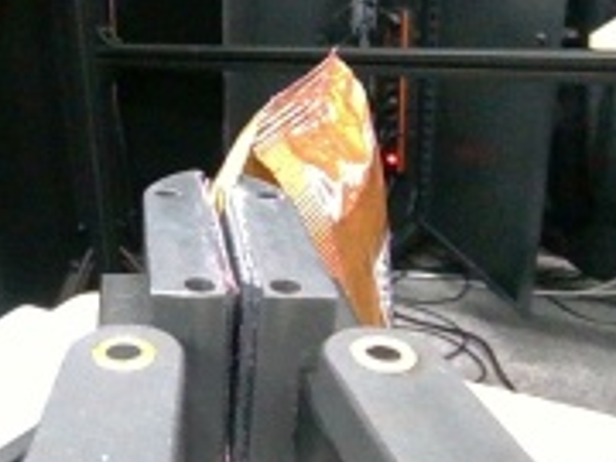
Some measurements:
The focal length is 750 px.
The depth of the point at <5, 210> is 139.8 cm.
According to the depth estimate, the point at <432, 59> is 109.3 cm from the camera.
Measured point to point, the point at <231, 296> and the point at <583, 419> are 46.3 cm apart.
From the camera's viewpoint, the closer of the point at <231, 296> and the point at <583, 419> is the point at <231, 296>.
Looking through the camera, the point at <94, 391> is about 6.4 cm away.
